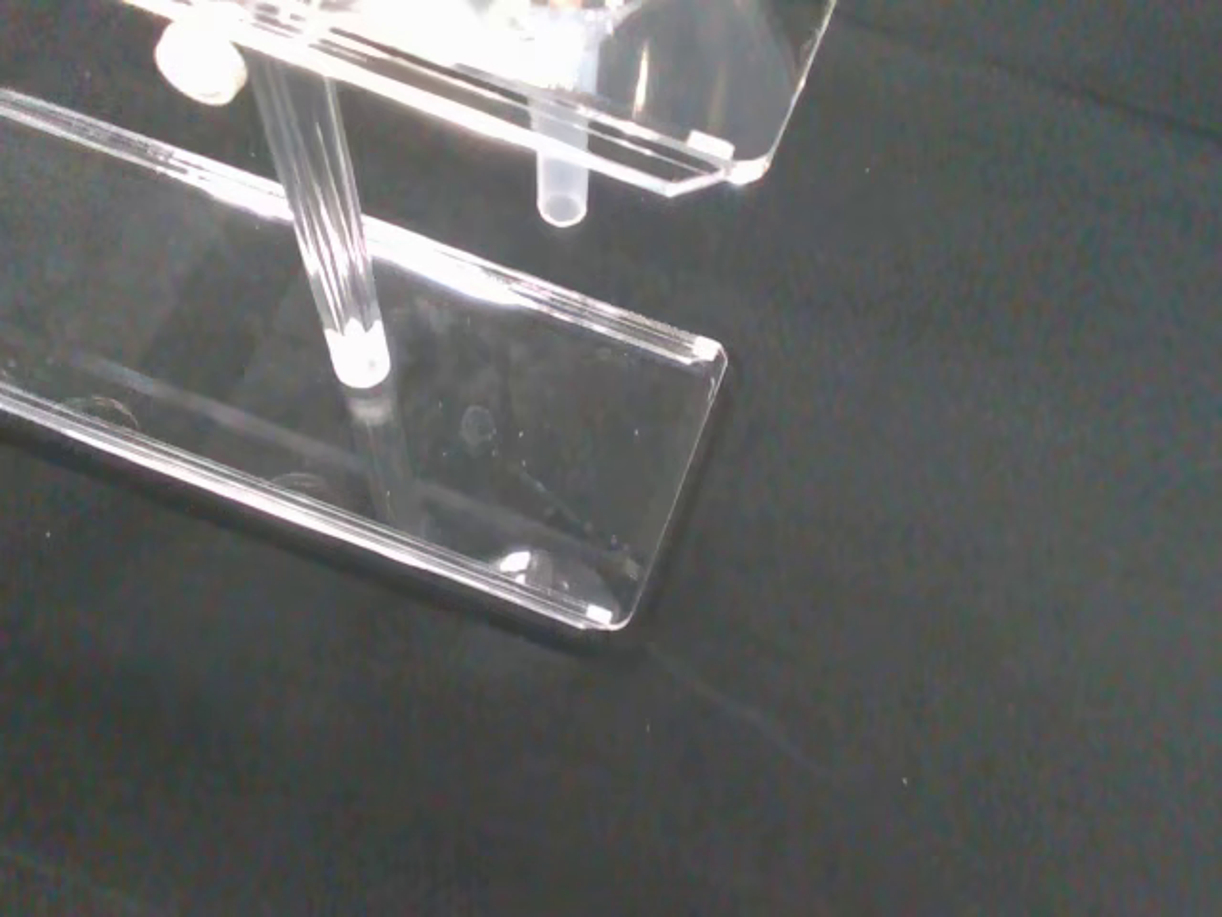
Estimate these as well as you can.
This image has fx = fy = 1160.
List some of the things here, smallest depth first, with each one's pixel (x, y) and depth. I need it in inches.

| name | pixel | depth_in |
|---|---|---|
| translucent plastic microtube | [571, 50] | 6.6 |
| clear acrylic rack | [296, 358] | 13.7 |

